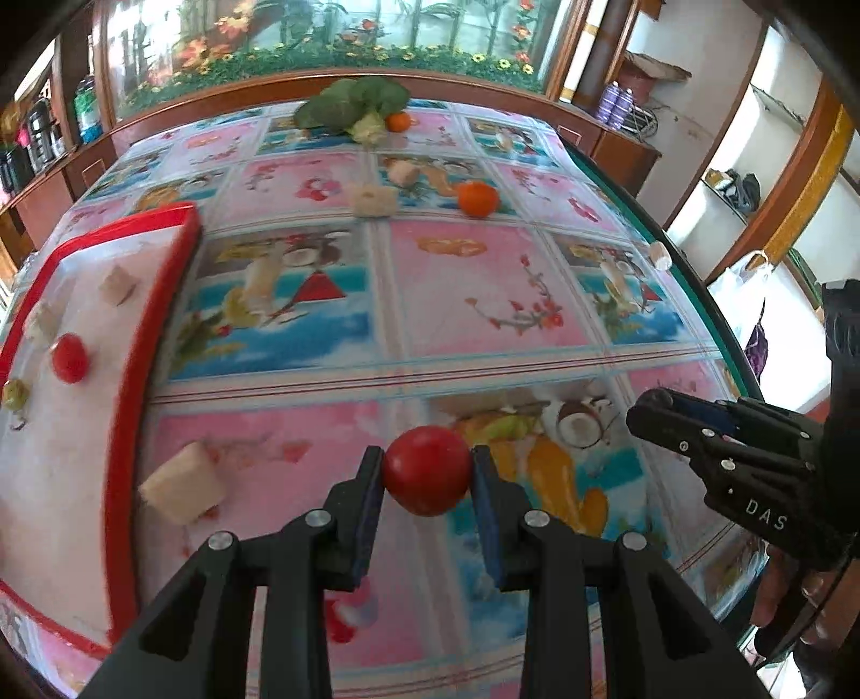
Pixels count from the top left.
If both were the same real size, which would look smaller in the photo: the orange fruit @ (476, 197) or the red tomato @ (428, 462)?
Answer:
the orange fruit
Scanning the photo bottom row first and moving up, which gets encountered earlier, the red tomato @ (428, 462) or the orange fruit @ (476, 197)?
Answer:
the red tomato
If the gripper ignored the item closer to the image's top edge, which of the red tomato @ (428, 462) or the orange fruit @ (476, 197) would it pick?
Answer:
the red tomato
